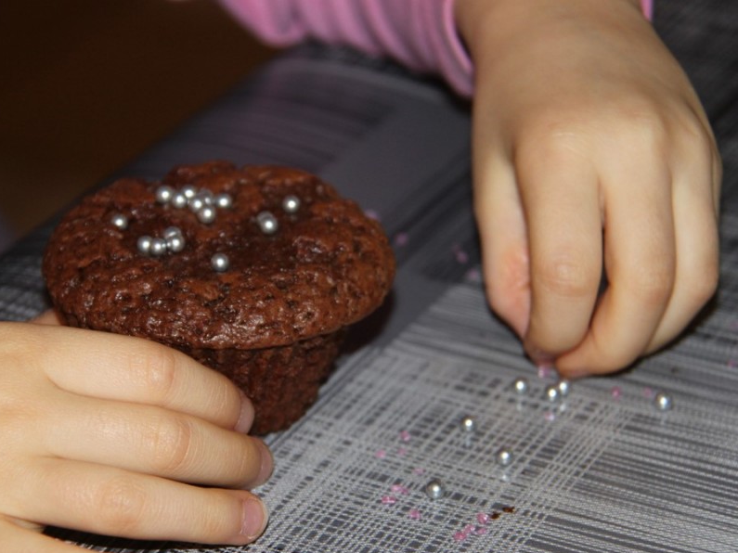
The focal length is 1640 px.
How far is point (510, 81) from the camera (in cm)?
38.6
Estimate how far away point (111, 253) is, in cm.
35.2
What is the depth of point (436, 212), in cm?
42.9
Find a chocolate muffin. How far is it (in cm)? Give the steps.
Location: (226, 273)
Edge pixels: (49, 241), (380, 302)
Apparent size = sqrt((380 - 49)^2 + (302 - 241)^2) = 337 px
Real size: about 7.2 cm
Depth = focal length * real size / apparent size = 1640 * 7.2 / 337 = 35.0 cm
